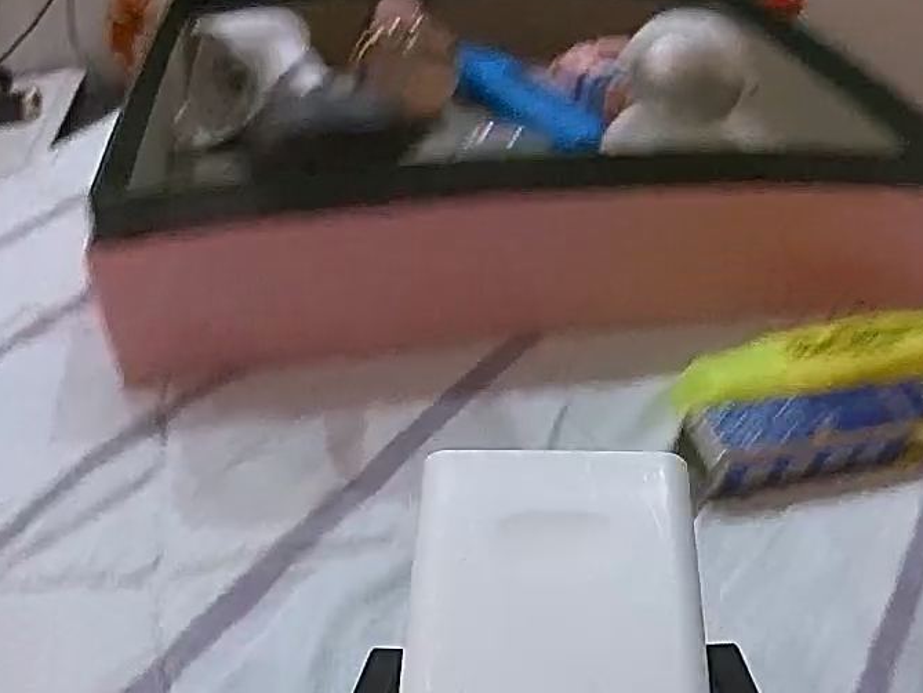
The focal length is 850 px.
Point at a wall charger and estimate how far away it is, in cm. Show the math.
Position in the image: (551, 623)
Edge pixels: (400, 686), (708, 686)
Apparent size = 708 - 400 = 308 px
Physical size ~ 3.8 cm
Distance from the camera = focal length * physical size / apparent size = 850 * 3.8 / 308 = 10.5 cm
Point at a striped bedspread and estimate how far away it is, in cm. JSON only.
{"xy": [42, 511], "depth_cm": 19.1}
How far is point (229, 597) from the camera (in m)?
0.181
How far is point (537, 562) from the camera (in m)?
0.111
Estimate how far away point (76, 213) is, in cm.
29.2
